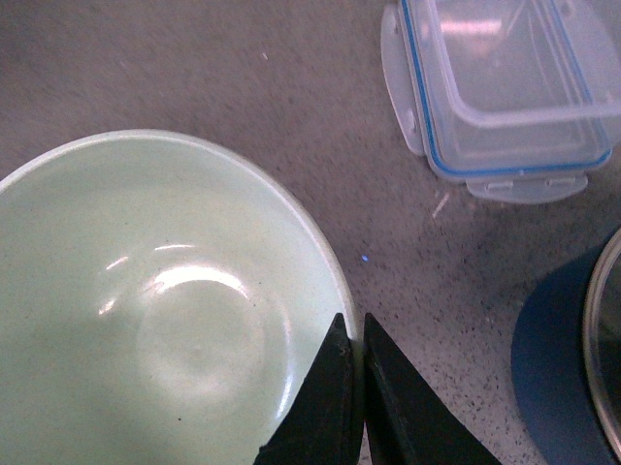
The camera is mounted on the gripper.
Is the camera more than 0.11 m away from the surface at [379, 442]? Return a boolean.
false
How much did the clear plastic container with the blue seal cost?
I can't tell its price from the photo.
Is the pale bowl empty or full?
Empty.
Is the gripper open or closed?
It looks closed.
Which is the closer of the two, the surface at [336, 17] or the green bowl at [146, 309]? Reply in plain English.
From the camera's viewpoint, the closer of the surface at [336, 17] and the green bowl at [146, 309] is the green bowl at [146, 309].
